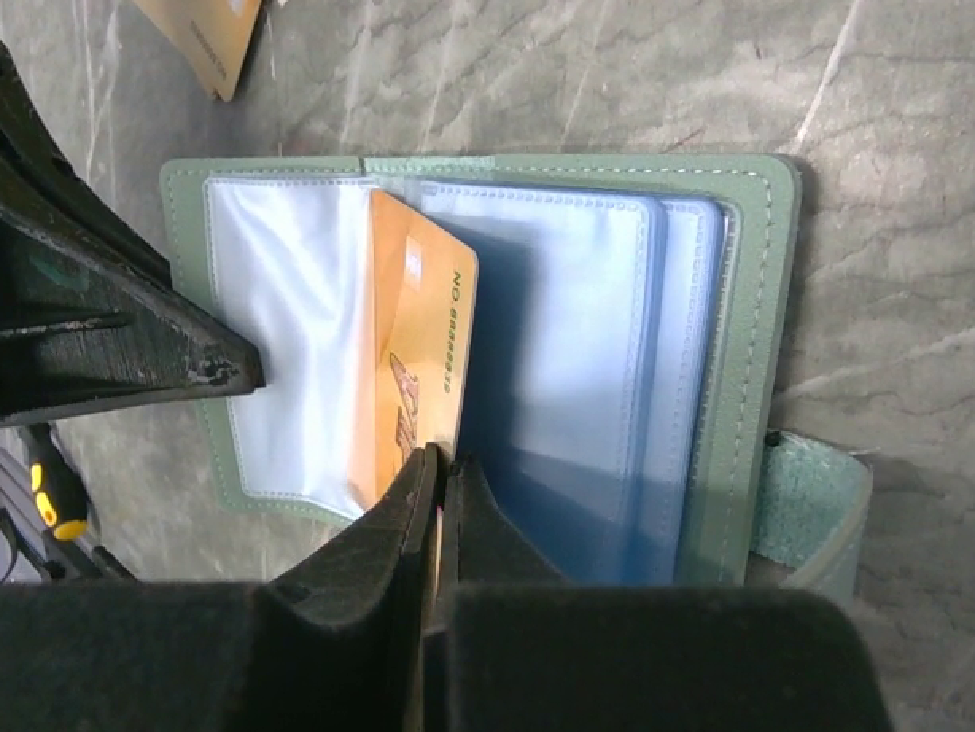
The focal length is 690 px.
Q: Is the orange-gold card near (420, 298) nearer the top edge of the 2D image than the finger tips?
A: Yes.
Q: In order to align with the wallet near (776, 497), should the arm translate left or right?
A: Right.
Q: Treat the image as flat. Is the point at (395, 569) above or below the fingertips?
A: Below.
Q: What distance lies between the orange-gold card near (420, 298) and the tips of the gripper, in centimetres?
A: Roughly 3.6 cm.
